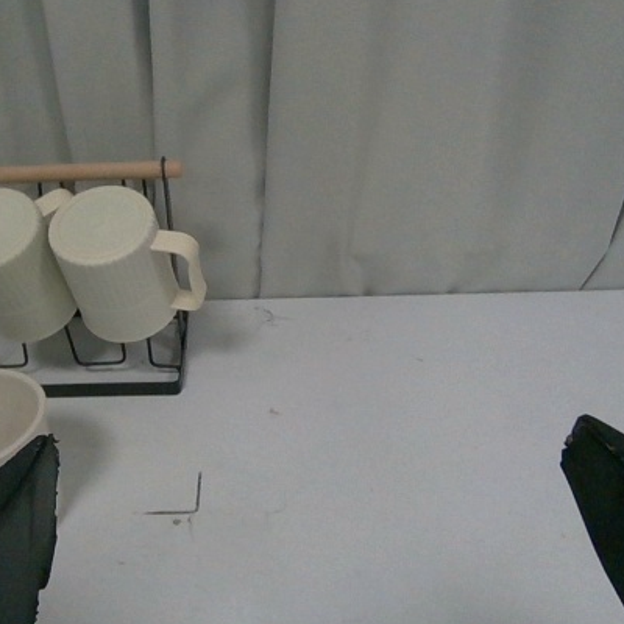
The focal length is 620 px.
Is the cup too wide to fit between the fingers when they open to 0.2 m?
No

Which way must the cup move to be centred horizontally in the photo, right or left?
Right

